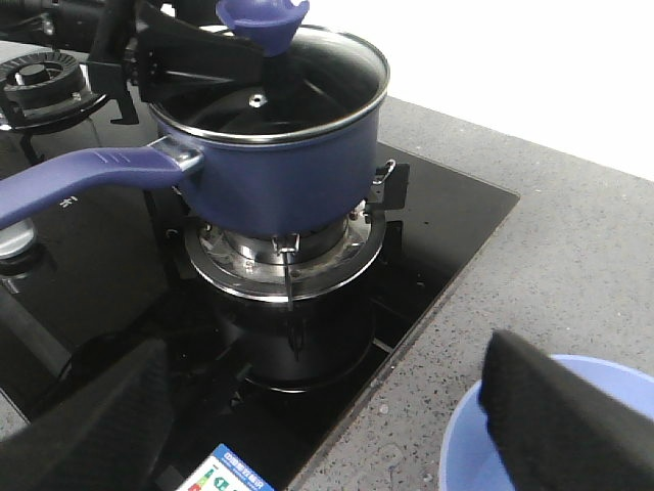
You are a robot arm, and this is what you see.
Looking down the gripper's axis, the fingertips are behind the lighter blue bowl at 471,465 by 114mm.
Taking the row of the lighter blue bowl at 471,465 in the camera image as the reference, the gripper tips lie above it.
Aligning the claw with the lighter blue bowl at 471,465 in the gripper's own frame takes 78mm right and 144mm down.
